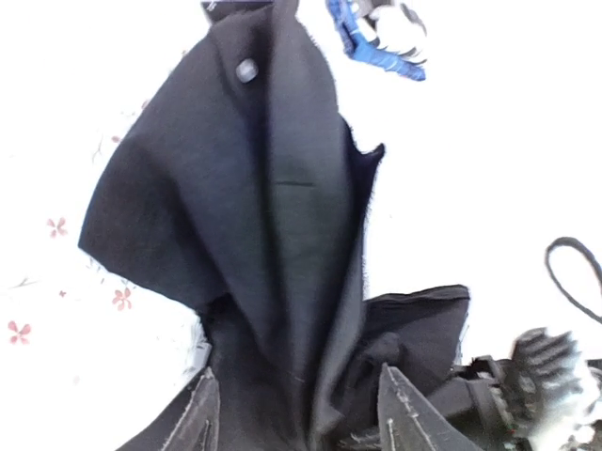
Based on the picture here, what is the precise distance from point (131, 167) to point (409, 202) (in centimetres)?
38.3

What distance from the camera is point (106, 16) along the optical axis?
0.486ft

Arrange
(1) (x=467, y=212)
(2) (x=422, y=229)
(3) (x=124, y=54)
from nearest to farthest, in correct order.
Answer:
(3) (x=124, y=54)
(2) (x=422, y=229)
(1) (x=467, y=212)

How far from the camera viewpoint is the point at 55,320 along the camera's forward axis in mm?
117

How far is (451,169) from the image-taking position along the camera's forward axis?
23.70 inches

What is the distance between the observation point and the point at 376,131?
392 mm

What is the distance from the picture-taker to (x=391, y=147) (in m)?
0.418

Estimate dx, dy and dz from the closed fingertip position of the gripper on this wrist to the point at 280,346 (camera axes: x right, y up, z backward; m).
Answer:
(-0.009, -0.011, -0.058)

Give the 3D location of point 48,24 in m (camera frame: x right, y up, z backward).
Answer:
(-0.142, 0.112, -0.120)

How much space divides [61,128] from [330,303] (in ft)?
0.543

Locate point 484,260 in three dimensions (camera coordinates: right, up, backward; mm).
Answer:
(388, -82, -587)

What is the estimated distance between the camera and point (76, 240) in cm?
13.2

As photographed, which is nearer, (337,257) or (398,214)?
(337,257)

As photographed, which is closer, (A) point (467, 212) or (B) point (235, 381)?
(B) point (235, 381)

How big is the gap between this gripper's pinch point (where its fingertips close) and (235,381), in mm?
85

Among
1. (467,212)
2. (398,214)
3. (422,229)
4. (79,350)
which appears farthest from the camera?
(467,212)

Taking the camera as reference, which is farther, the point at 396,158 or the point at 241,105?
the point at 396,158

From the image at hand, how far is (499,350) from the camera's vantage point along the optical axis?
58.6 centimetres

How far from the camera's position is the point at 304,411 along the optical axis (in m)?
0.146

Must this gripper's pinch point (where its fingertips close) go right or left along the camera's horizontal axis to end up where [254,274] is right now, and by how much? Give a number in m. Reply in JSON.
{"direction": "left", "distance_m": 0.022}

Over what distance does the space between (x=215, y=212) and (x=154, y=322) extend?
71 mm

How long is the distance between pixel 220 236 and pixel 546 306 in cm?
67.4

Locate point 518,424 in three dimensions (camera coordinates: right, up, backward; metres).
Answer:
(0.120, -0.110, -0.121)

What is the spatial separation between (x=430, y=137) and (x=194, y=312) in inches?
21.97

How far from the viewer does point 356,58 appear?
0.358 m

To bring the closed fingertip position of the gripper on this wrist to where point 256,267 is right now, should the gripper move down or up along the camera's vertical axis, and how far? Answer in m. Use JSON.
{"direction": "up", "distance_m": 0.029}

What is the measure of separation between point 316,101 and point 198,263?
105 mm
